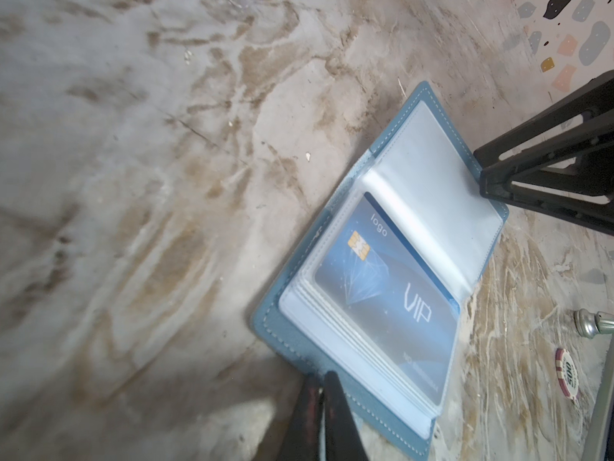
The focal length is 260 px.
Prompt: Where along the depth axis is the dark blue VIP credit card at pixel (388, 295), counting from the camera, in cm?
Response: 11.3 centimeters

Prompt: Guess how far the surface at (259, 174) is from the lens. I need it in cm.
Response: 10.9 centimeters

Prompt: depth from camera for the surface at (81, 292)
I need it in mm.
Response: 73 millimeters

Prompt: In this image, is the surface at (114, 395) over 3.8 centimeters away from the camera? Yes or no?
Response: yes

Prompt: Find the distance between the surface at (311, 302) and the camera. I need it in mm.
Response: 95 millimeters

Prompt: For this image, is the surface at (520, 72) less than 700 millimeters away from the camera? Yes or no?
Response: yes

